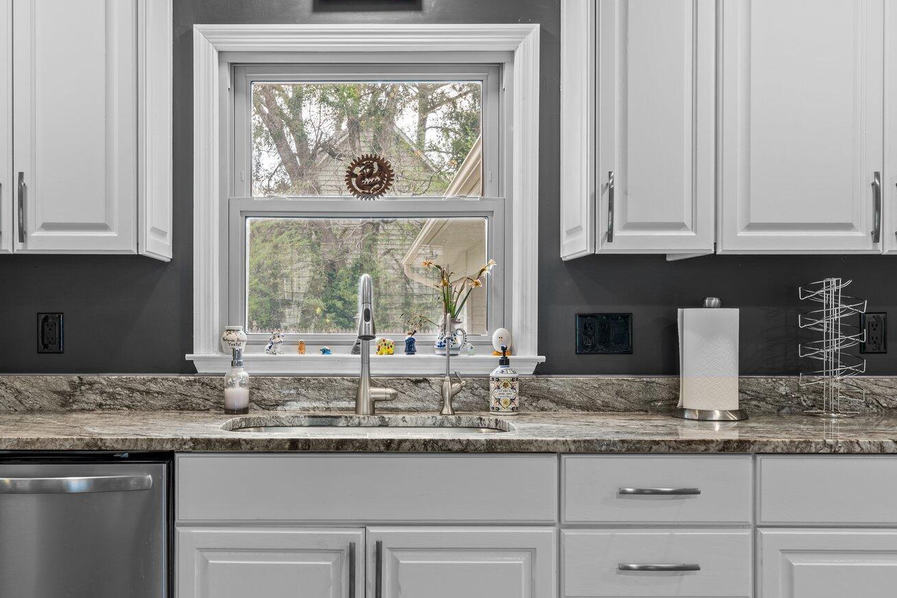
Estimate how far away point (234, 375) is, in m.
2.664
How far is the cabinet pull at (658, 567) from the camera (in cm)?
218.7
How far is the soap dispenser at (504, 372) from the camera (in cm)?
270.0
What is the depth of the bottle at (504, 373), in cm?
270.0
